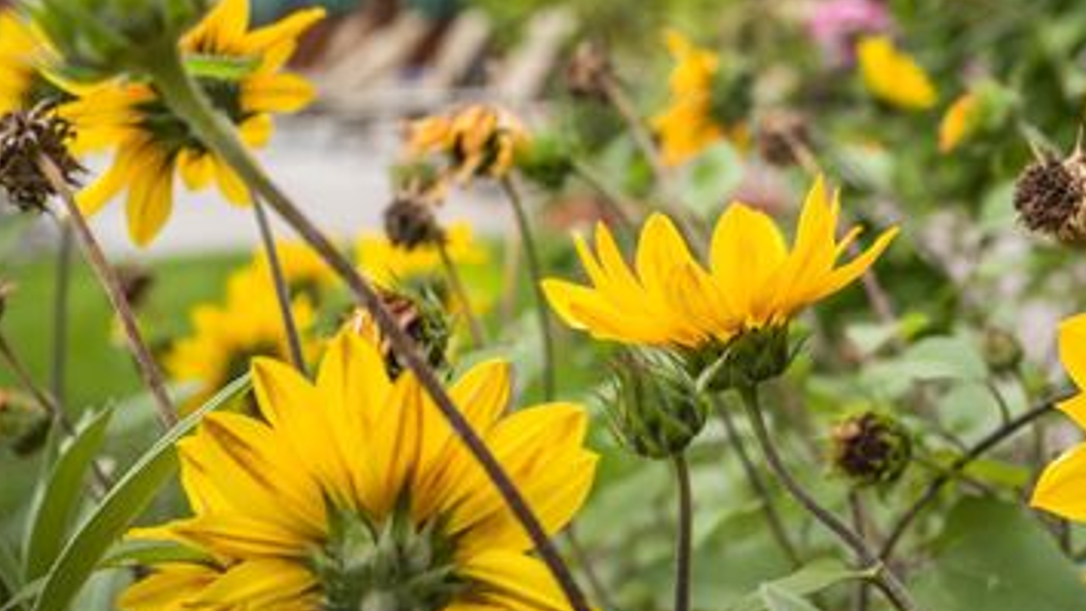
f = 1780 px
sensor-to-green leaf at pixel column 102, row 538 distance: 0.328 m.
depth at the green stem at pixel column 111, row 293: 0.395 m.
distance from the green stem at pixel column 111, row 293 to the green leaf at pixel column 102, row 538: 0.080 m.
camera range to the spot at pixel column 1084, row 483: 0.340 m.
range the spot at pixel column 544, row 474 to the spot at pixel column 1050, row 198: 0.128 m.
